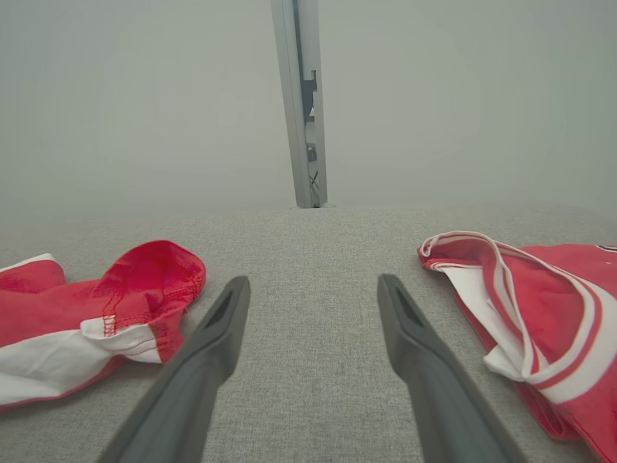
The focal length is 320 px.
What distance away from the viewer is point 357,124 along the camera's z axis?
645 millimetres

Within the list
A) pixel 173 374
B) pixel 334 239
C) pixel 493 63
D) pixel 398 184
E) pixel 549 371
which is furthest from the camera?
pixel 398 184

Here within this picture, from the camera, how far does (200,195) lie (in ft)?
2.380

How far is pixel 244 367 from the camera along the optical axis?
0.186 metres

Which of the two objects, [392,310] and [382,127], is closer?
[392,310]

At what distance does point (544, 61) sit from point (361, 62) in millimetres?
323

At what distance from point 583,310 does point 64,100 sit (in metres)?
0.861

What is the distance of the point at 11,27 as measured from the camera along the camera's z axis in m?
0.590

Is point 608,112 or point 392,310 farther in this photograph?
point 608,112

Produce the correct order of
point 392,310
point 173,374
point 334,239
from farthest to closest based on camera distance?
point 334,239
point 392,310
point 173,374

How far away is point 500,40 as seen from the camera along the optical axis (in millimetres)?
559

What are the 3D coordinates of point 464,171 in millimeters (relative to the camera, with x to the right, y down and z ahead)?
(325, -125, 666)

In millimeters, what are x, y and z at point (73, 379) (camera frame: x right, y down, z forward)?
(-135, 85, 172)

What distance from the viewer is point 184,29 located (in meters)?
0.586

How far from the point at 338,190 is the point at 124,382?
0.589 meters

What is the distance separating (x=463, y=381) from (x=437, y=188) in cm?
68.1

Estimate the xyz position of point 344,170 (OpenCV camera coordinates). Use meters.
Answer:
(0.075, -0.130, 0.691)

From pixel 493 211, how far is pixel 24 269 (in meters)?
0.468

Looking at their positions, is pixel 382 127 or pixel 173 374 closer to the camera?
pixel 173 374

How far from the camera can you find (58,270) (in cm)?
27.2

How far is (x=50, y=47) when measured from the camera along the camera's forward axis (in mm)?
606

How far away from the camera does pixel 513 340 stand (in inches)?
6.53

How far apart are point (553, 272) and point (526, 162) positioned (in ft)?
1.830
